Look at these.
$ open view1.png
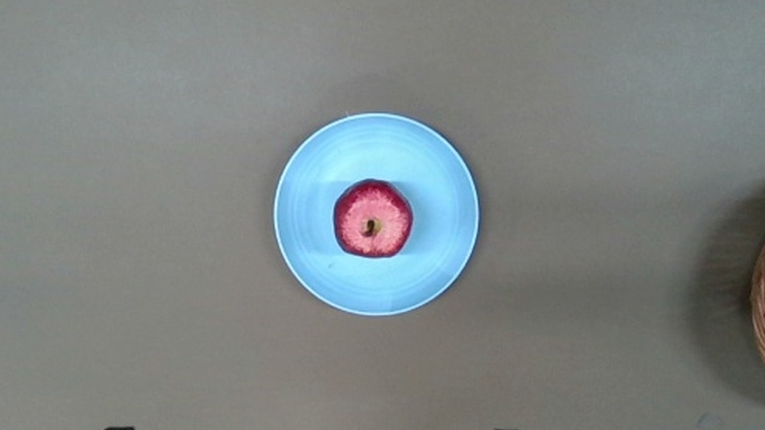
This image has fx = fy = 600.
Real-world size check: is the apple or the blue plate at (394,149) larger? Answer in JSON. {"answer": "blue plate"}
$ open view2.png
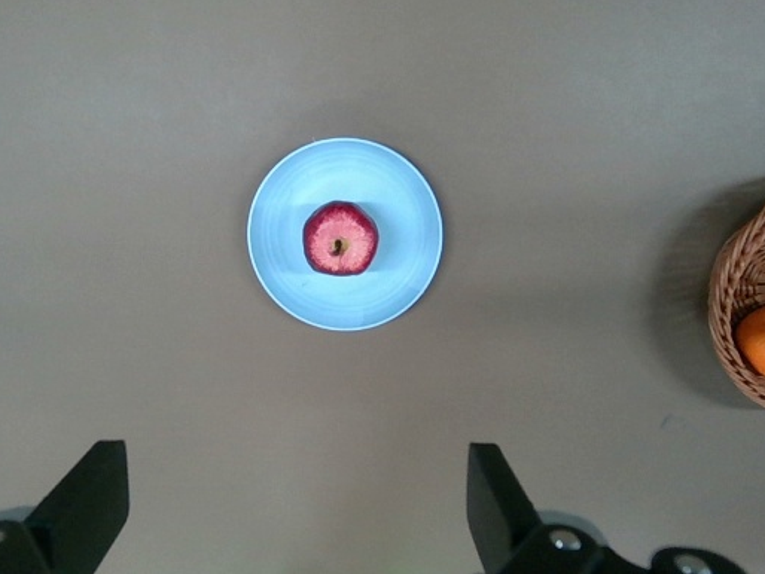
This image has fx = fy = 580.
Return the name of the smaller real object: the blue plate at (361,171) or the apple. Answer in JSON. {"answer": "apple"}
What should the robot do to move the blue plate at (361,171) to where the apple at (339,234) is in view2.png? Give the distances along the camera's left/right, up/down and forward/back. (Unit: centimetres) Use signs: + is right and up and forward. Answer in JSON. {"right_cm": -2.2, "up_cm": -6.7, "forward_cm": -6.7}
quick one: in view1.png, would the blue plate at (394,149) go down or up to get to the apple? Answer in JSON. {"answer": "down"}
